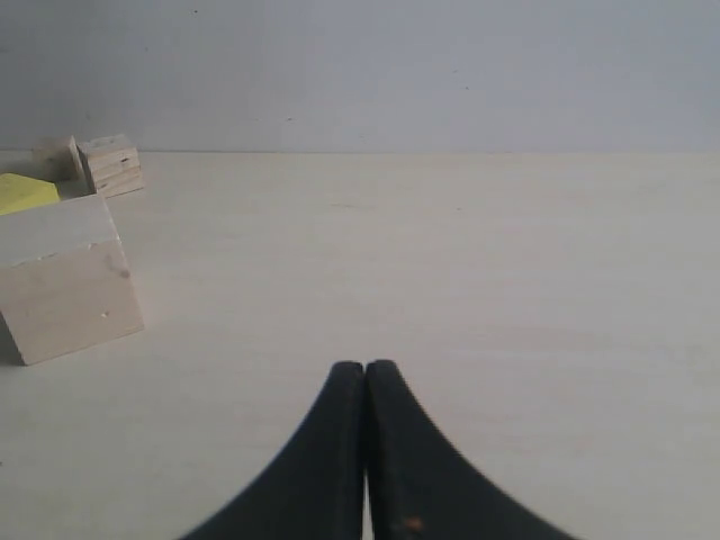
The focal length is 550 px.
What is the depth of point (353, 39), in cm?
61.5
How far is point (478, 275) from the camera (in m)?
0.465
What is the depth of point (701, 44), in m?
0.600
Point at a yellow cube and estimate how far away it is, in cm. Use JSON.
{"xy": [20, 191], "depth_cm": 47.8}
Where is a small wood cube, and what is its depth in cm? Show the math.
Pixel: (110, 162)
Edge pixels: (104, 138), (118, 193)
Apparent size = sqrt((118 - 104)**2 + (193 - 138)**2) = 57 px
True size ~ 6.2 cm
Distance from the camera = focal length * true size / apparent size = 550 * 6.2 / 57 = 59.8 cm
